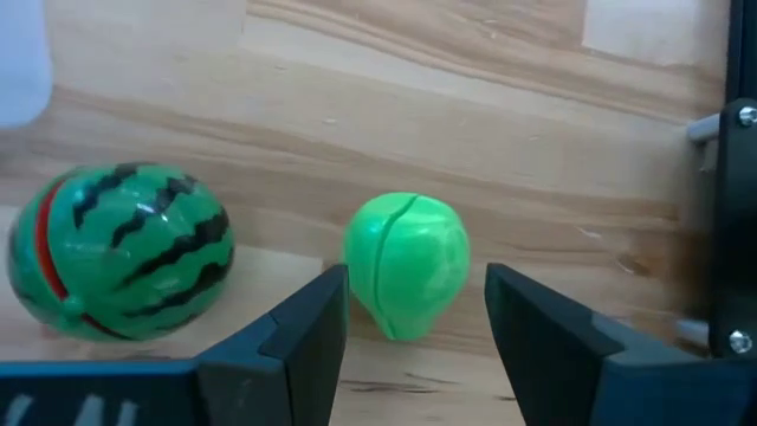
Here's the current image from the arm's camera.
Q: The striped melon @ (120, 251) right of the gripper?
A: nope
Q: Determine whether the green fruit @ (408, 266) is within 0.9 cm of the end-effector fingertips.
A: nope
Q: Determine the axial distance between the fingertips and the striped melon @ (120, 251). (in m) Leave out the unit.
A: 0.009
